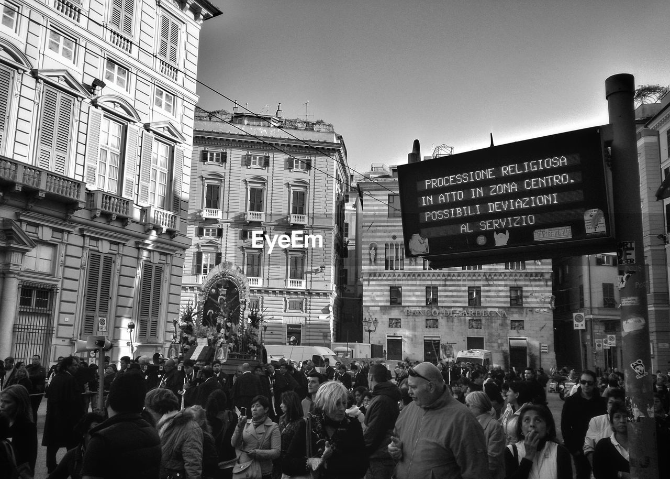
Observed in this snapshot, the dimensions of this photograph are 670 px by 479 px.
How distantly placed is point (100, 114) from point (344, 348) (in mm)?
28403

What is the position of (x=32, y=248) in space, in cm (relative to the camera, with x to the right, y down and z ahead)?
(-976, 28, 2002)

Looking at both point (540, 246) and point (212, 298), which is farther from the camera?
point (212, 298)

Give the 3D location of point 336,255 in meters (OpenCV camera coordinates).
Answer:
(0.17, 1.50, 58.34)

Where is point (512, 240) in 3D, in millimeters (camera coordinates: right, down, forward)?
(2245, 17, 7867)

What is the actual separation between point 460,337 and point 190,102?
1308 inches

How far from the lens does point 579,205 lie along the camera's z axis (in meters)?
7.39

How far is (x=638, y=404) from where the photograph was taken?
578cm

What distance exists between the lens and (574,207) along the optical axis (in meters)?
7.43

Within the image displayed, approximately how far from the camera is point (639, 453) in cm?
570

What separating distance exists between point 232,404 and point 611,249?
7846 millimetres

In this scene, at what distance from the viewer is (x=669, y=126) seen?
125ft

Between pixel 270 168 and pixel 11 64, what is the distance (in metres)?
35.8

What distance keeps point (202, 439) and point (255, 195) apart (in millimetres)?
49597

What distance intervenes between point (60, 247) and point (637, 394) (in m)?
20.0

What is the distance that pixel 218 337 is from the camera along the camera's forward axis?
112 feet

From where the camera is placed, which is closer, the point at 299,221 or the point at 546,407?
the point at 546,407

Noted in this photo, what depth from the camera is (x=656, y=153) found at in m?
40.5

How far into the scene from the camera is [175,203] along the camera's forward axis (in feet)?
88.0

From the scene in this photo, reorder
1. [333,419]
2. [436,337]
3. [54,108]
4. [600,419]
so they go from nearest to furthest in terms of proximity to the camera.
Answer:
[333,419], [600,419], [54,108], [436,337]

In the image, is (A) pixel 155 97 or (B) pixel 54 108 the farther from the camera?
(A) pixel 155 97

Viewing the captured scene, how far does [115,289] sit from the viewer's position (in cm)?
2380

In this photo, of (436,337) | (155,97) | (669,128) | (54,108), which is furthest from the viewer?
(436,337)
